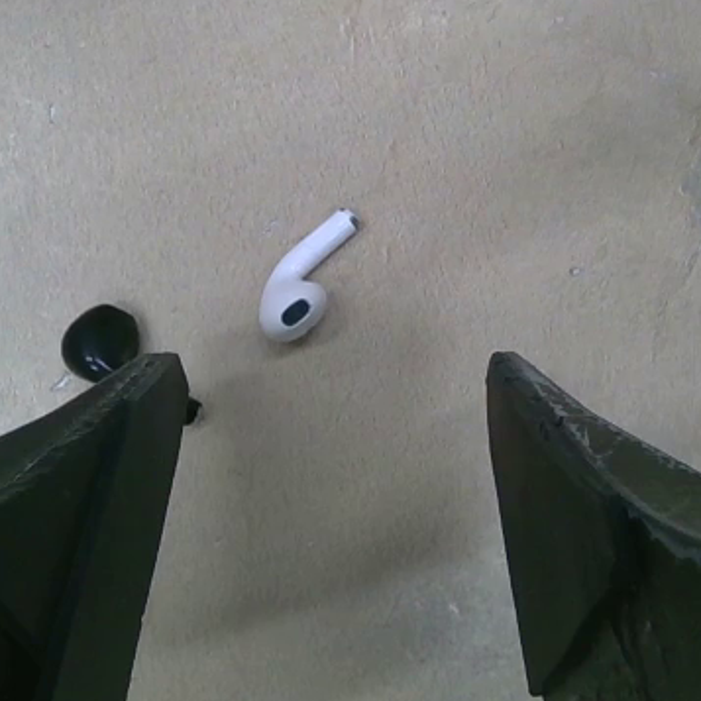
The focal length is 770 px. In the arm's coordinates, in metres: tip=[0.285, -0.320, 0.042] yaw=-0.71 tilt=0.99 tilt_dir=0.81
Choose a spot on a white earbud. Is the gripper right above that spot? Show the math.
White earbud: at (293, 303)
Going straight down, the gripper lands at: (325, 369)
Error right in the image ≈ -0.008 m
Error up in the image ≈ 0.013 m
Image right, in the arm's axes = (cos(yaw), sin(yaw)) = (cos(-0.71), sin(-0.71)) = (0.758, -0.652)
Image up, in the arm's axes = (-sin(yaw), cos(yaw)) = (0.652, 0.758)
Move = error right · image right + error up · image up = -0.008 · (0.758, -0.652) + 0.013 · (0.652, 0.758) = (0.002, 0.015) m
New position = tip + move = (0.285, -0.320) + (0.002, 0.015) = (0.287, -0.305) m
Length of the move = √(0.002² + 0.015²) = 0.015 m
Lined up (within 0.02 m)? 0.015 < 0.02, so yes
